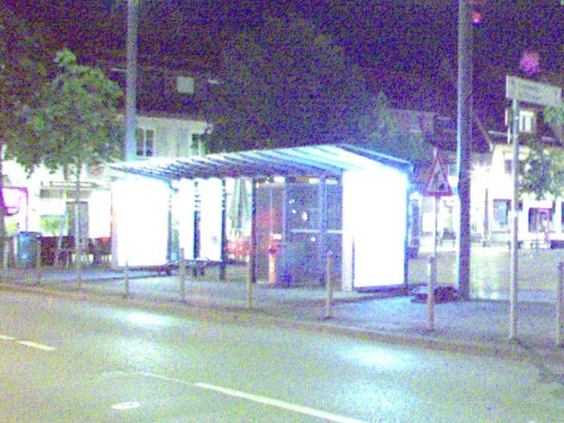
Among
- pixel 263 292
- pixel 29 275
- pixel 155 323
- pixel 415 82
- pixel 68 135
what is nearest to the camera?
pixel 155 323

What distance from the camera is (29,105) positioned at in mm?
28979

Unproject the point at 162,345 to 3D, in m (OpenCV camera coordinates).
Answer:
(-1.33, 1.52, 10.40)

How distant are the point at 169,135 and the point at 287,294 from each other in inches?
1092

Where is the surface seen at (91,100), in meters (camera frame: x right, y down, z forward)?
(-5.15, -3.03, 25.55)

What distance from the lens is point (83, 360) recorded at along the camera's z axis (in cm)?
944

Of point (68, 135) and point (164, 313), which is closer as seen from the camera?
point (164, 313)

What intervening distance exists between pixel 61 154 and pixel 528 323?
1737 cm

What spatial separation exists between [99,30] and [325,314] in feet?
118

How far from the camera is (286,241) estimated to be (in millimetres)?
18206

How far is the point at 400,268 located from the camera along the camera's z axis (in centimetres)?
1505

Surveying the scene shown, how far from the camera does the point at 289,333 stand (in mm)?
11346

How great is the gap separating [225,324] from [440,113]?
4224 centimetres

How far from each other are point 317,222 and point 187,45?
30.5 metres

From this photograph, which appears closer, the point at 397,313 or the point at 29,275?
the point at 397,313

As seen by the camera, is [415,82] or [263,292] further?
[415,82]

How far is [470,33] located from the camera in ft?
45.2

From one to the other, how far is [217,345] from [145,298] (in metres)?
6.24

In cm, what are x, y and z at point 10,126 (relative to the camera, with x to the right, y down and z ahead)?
(-788, -247, 2785)

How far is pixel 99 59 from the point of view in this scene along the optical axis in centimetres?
4249

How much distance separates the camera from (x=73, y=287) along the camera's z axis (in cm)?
1958

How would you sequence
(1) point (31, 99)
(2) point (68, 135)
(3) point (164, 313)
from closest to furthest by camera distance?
(3) point (164, 313) < (2) point (68, 135) < (1) point (31, 99)

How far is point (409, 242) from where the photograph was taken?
591 inches
